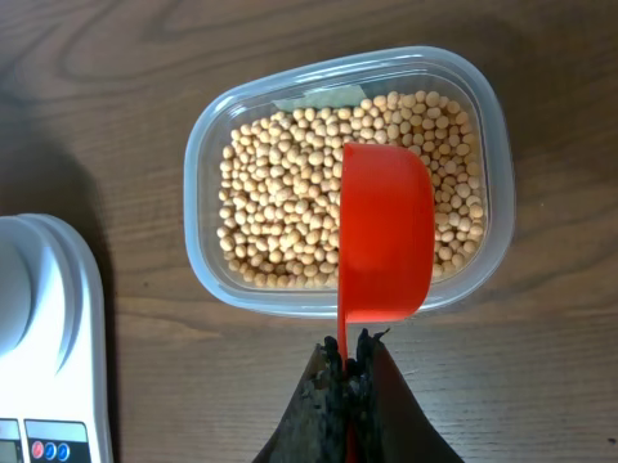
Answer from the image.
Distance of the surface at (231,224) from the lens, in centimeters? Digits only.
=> 23.0
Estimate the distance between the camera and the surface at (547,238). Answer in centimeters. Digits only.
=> 21.9
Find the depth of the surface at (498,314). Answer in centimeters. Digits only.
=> 22.6
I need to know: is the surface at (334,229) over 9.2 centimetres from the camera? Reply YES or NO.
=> YES
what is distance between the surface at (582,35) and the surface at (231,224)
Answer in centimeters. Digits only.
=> 22.1
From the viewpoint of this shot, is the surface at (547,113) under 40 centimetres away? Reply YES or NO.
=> YES
